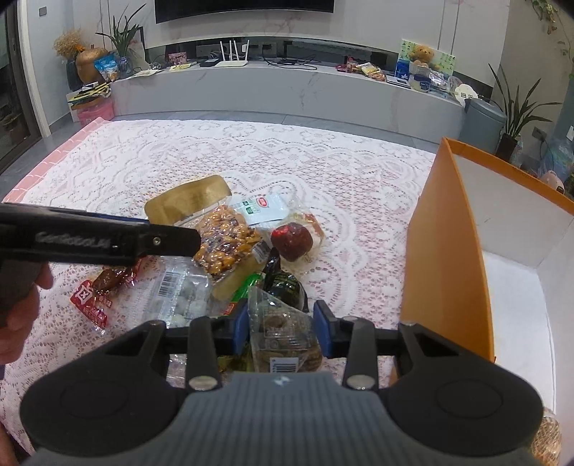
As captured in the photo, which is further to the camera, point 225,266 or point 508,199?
point 508,199

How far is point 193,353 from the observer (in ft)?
0.227

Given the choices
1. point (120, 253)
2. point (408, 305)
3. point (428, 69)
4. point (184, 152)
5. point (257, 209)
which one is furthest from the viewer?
point (428, 69)

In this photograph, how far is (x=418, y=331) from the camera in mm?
80

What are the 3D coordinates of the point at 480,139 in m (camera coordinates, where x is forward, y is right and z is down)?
(1.084, 1.076, -0.564)

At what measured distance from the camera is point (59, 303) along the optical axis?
0.630 feet

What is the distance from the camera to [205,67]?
1.351 metres

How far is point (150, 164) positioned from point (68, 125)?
2317 mm

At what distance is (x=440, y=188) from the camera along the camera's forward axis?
179 mm

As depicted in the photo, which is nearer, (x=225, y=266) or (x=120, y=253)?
(x=120, y=253)

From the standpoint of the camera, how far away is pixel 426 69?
1171 mm

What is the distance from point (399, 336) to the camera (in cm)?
8.2

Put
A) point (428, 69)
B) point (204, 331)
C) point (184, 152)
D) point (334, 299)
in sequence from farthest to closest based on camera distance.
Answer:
point (428, 69) → point (184, 152) → point (334, 299) → point (204, 331)

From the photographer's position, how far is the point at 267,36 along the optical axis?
52.23 inches

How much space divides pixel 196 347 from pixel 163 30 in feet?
7.109

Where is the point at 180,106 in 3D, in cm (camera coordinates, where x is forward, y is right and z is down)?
(153.6, -68.6, -91.7)

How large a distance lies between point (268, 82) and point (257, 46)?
33.6cm

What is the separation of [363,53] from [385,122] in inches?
19.56

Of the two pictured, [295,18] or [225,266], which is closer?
[225,266]

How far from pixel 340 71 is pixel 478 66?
965 mm

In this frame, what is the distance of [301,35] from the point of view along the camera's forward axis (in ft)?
4.234

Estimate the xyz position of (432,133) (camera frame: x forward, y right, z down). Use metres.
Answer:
(1.331, 0.895, -0.657)

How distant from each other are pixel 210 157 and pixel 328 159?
0.170 meters
